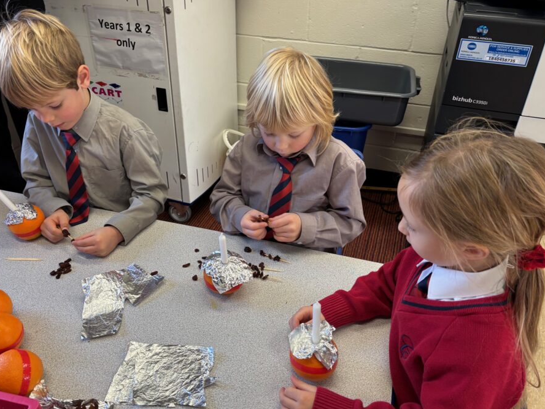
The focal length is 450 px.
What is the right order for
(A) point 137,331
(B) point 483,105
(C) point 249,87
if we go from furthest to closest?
1. (B) point 483,105
2. (C) point 249,87
3. (A) point 137,331

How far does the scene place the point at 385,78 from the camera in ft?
7.65

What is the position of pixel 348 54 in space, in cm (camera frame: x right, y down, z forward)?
(41, -80, 240)

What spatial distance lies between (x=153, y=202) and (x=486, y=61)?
131 cm

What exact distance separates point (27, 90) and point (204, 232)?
1.79ft

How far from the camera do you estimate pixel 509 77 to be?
1.68 metres

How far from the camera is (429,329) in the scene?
0.74 m

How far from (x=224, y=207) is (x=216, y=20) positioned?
129 centimetres

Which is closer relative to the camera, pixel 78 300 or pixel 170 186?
pixel 78 300

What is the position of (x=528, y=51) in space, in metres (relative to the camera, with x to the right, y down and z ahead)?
(0.91, -0.54, 1.60)

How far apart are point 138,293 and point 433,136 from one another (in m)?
1.49

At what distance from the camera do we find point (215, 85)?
229cm

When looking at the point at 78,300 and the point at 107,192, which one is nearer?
the point at 78,300

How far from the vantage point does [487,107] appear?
1767 millimetres

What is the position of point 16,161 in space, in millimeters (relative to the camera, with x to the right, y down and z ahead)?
(-1232, -205, 2141)

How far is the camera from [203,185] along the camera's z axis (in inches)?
94.3

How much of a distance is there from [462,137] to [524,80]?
1194 millimetres

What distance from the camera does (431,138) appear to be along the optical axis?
6.57ft

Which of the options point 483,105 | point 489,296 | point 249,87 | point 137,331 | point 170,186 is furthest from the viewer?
point 170,186

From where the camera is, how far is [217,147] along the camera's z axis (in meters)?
2.44

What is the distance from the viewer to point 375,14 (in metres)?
2.25

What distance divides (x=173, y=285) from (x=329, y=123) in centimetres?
57

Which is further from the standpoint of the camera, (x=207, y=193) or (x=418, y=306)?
(x=207, y=193)
